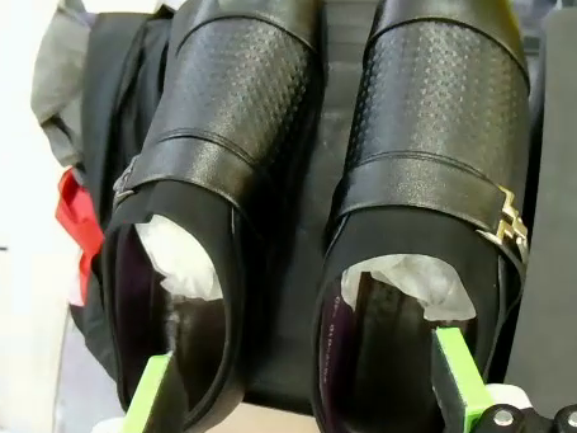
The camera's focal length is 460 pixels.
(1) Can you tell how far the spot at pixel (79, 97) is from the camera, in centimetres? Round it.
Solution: 66cm
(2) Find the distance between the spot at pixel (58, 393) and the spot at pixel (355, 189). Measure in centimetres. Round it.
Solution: 165cm
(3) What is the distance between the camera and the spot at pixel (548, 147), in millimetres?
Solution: 219mm
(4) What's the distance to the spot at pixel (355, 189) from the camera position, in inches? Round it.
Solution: 7in
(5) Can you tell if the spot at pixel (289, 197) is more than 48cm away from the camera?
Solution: no
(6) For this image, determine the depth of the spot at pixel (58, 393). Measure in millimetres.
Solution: 1430mm
